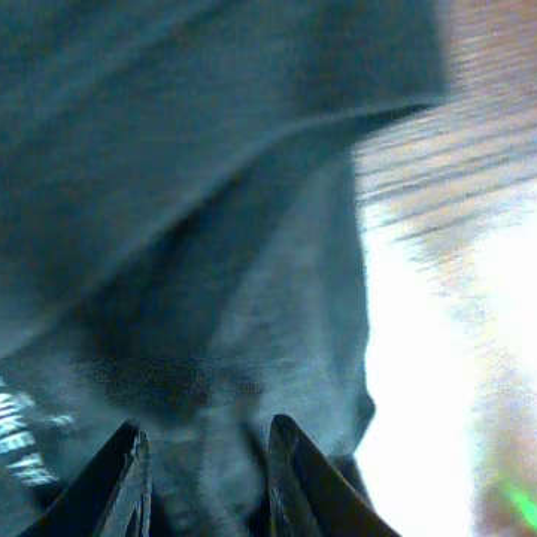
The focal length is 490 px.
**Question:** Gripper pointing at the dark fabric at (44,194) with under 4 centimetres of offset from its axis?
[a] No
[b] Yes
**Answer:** [a]

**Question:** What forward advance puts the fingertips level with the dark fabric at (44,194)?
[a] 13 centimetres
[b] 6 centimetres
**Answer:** [b]

